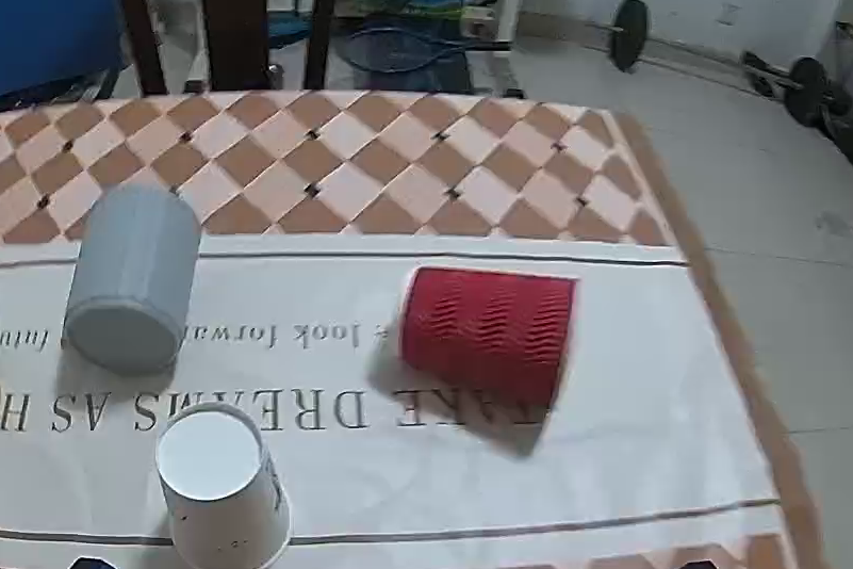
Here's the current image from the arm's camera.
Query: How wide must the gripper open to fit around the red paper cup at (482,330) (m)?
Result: 0.102 meters.
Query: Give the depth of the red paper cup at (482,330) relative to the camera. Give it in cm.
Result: 39.6 centimeters.
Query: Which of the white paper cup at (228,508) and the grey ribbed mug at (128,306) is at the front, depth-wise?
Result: The white paper cup.
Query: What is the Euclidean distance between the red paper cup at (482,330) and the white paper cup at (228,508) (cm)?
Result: 18.6 centimeters.
